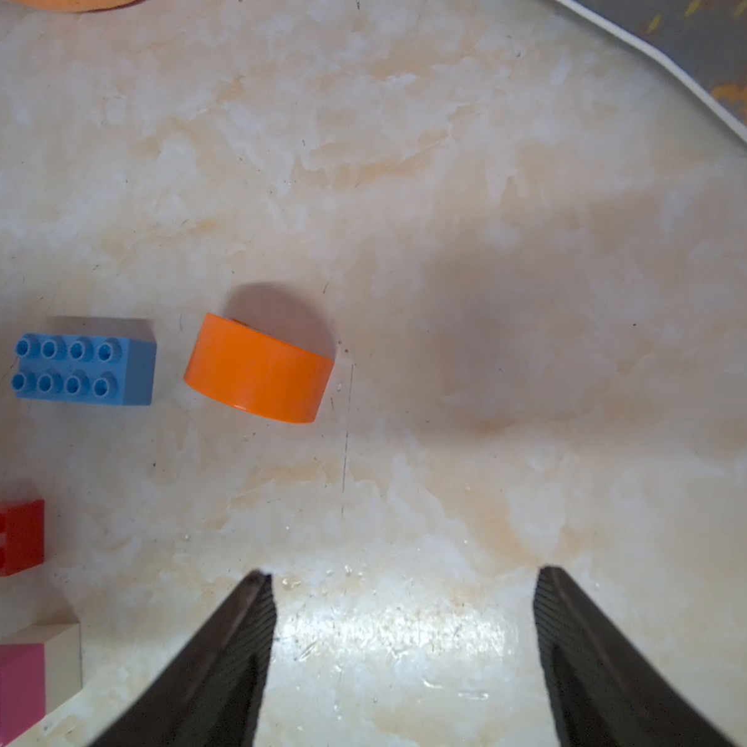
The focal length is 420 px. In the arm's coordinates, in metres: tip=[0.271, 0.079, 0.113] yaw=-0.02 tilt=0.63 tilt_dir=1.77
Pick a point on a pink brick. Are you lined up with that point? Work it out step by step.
Pink brick: at (11, 665)
Going straight down, the gripper lands at: (437, 517)
Gap right in the image ≈ -0.191 m
Gap up in the image ≈ -0.062 m
Image right, in the arm's axes = (cos(yaw), sin(yaw)) = (cos(-0.02), sin(-0.02)) = (1.000, -0.020)
Image up, in the arm's axes = (-sin(yaw), cos(yaw)) = (0.020, 1.000)
Move = gap right · image right + gap up · image up = -0.191 · (1.000, -0.020) + (-0.062) · (0.020, 1.000) = (-0.192, -0.058) m
Target = tip + move = (0.271, 0.079) + (-0.192, -0.058) = (0.079, 0.021) m
Length of the move = √((-0.192)² + (-0.058)²) = 0.201 m
Lined up (within 0.02 m)? 0.201 ≥ 0.02, so no
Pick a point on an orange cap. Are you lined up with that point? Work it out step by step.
Orange cap: at (248, 369)
Going straight down, the gripper lands at: (437, 517)
Gap right in the image ≈ -0.078 m
Gap up in the image ≈ 0.061 m
Image right, in the arm's axes = (cos(yaw), sin(yaw)) = (cos(-0.02), sin(-0.02)) = (1.000, -0.020)
Image up, in the arm's axes = (-sin(yaw), cos(yaw)) = (0.020, 1.000)
Move = gap right · image right + gap up · image up = -0.078 · (1.000, -0.020) + 0.061 · (0.020, 1.000) = (-0.077, 0.063) m
Target = tip + move = (0.271, 0.079) + (-0.077, 0.063) = (0.194, 0.142) m
Length of the move = √((-0.077)² + 0.063²) = 0.099 m
Lined up (within 0.02 m)? 0.099 ≥ 0.02, so no
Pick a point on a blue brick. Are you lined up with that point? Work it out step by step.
Blue brick: at (69, 366)
Going straight down, the gripper lands at: (437, 517)
Gap right in the image ≈ -0.186 m
Gap up in the image ≈ 0.066 m
Image right, in the arm's axes = (cos(yaw), sin(yaw)) = (cos(-0.02), sin(-0.02)) = (1.000, -0.020)
Image up, in the arm's axes = (-sin(yaw), cos(yaw)) = (0.020, 1.000)
Move = gap right · image right + gap up · image up = -0.186 · (1.000, -0.020) + 0.066 · (0.020, 1.000) = (-0.185, 0.070) m
Target = tip + move = (0.271, 0.079) + (-0.185, 0.070) = (0.086, 0.149) m
Length of the move = √((-0.185)² + 0.070²) = 0.198 m
Lined up (within 0.02 m)? 0.198 ≥ 0.02, so no
